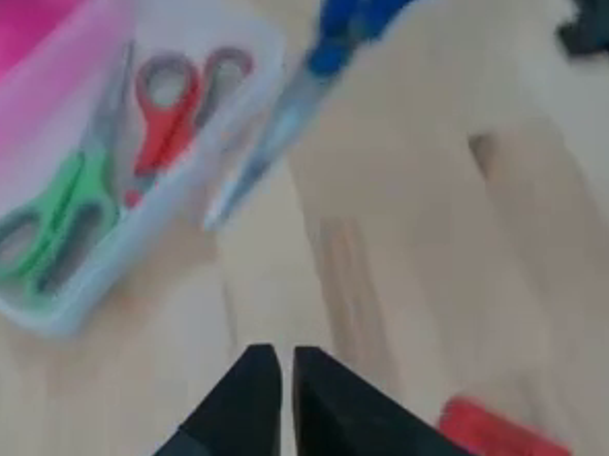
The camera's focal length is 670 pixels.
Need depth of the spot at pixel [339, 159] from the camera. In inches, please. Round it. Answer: 14 in.
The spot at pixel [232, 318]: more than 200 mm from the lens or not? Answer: Yes.
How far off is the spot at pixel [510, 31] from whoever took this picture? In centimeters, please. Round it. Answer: 41 cm.
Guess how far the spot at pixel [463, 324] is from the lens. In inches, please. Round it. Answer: 12 in.
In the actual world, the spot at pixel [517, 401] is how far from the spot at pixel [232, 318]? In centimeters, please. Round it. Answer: 13 cm.
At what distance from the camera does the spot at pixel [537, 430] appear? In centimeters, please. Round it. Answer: 28 cm.
